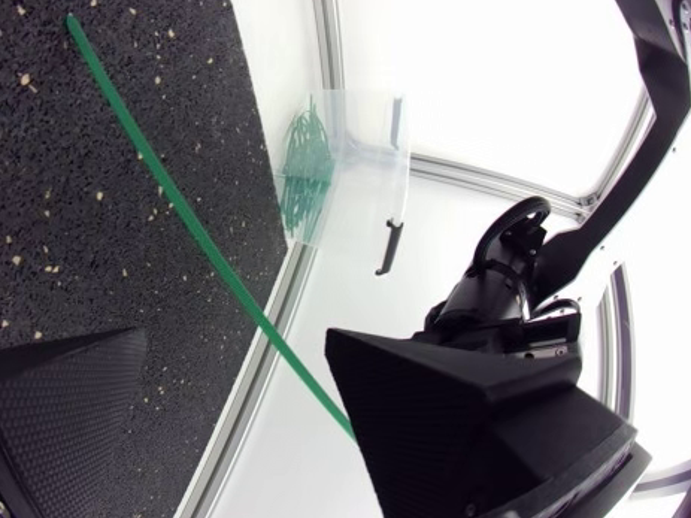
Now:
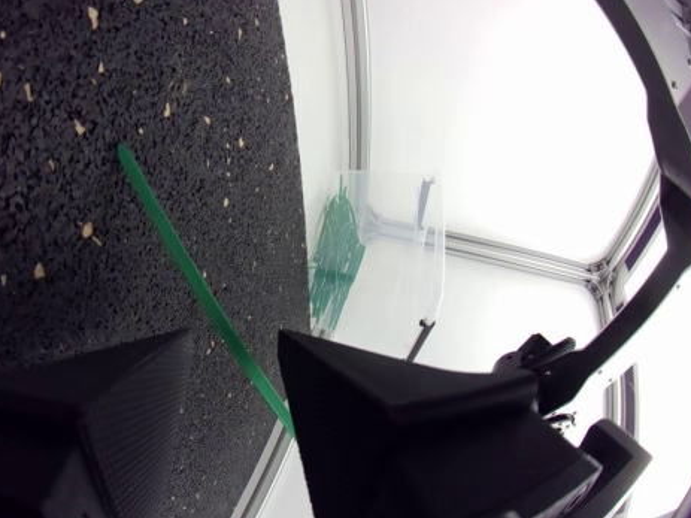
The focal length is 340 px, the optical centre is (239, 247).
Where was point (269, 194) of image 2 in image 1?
[210, 85]
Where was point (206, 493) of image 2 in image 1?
[172, 391]
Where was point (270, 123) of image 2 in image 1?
[206, 22]
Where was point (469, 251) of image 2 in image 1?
[448, 176]
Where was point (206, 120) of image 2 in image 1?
[132, 11]
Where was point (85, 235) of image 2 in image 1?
[23, 83]
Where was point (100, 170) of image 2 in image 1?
[36, 39]
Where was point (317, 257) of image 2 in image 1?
[286, 168]
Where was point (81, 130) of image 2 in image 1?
[22, 12]
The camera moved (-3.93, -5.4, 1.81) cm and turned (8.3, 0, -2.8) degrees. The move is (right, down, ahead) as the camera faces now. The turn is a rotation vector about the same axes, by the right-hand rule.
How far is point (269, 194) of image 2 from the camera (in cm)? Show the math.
In image 1: (210, 85)
Lens distortion: too large to triangulate
Depth by eye ≈ 24.3 cm
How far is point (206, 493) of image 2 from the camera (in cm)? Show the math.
In image 1: (172, 391)
Lens distortion: too large to triangulate
Depth by eye ≈ 25.0 cm
